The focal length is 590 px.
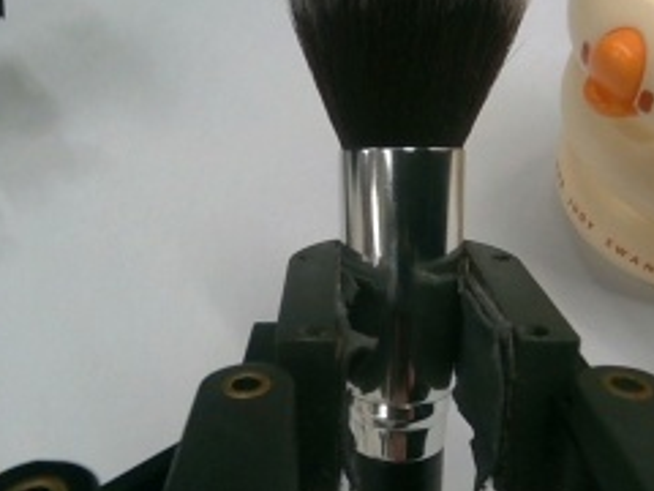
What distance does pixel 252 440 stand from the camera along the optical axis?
6.3cm

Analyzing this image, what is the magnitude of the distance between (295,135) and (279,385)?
0.744 feet

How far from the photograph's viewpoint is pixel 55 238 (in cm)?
28.9

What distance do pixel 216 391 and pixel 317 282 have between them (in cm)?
2.8

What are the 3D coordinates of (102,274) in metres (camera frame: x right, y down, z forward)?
(-0.101, 0.013, 0.269)

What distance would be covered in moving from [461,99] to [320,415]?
0.164 feet

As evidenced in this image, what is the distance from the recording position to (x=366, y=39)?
84 millimetres

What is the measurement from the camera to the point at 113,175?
0.999 ft

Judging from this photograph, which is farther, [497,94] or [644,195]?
[497,94]

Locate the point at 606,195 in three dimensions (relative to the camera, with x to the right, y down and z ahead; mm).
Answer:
(88, -16, 184)

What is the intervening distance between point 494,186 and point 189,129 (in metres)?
0.16

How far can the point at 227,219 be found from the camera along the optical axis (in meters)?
0.27

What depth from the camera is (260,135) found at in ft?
0.96

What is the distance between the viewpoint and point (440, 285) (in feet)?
0.30

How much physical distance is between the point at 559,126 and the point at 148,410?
0.20m

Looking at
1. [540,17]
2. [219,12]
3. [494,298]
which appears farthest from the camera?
[219,12]

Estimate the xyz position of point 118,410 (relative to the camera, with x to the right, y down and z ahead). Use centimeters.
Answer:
(-8.0, 6.4, 22.8)

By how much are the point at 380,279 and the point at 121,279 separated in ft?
0.65

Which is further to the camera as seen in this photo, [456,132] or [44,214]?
[44,214]

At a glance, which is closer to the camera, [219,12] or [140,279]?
[140,279]

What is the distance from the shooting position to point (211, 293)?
248 millimetres

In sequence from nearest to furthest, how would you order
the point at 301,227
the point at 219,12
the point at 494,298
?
the point at 494,298 < the point at 301,227 < the point at 219,12

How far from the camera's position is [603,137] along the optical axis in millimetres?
166
